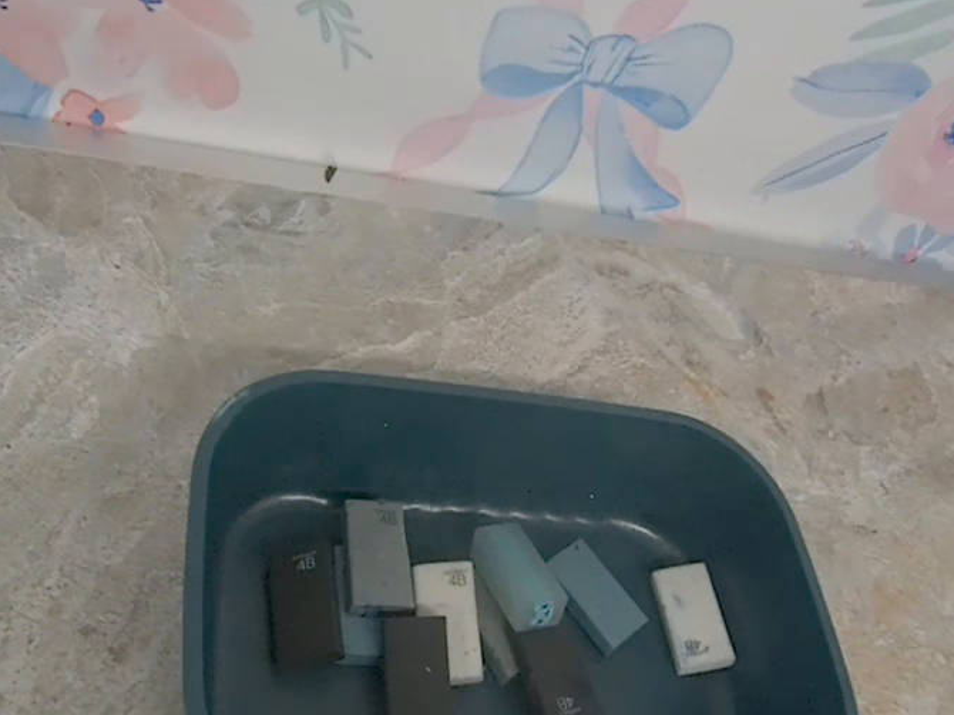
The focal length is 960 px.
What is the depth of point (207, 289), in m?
0.448
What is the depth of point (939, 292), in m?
0.651
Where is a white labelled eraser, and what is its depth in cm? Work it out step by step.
Pixel: (442, 586)
Edge pixels: (443, 561), (452, 683)
Apparent size = √((452 - 443)² + (683 - 561)²) = 122 px
Physical size ≈ 4.5 cm
Distance = focal length × physical size / apparent size = 960 × 4.5 / 122 = 35.4 cm
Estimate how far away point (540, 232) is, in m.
0.549
